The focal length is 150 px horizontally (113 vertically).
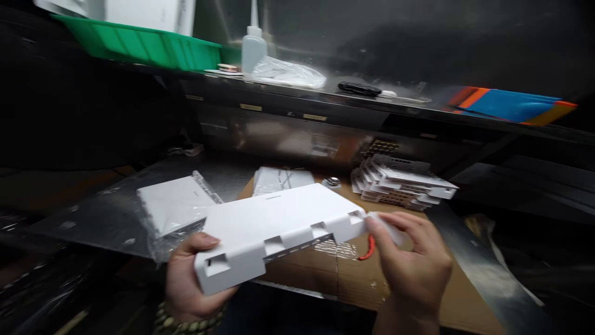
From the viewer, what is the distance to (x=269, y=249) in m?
0.178

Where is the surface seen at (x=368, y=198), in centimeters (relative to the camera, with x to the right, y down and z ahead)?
(27.5, 14.6, 54.7)

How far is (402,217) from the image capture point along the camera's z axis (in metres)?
0.201

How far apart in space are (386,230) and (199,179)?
53.7cm

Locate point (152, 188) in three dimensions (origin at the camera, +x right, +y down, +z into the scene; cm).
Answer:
(-43.7, 8.2, 44.3)

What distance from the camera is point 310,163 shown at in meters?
0.686

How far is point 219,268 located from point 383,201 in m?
0.575

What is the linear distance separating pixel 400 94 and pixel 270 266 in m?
0.662

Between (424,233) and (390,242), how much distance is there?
4.2cm

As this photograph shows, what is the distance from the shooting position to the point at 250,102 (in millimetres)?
573

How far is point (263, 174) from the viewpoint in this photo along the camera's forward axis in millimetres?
565

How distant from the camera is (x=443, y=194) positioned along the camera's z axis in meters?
0.462

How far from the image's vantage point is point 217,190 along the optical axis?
49.8 cm

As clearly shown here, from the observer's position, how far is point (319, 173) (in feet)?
2.079

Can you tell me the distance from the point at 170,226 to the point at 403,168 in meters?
0.743

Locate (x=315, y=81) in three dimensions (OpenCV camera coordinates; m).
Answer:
(0.047, -0.272, 0.341)

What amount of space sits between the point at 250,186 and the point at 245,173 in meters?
0.092

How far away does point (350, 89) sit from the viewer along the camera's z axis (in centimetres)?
39.9
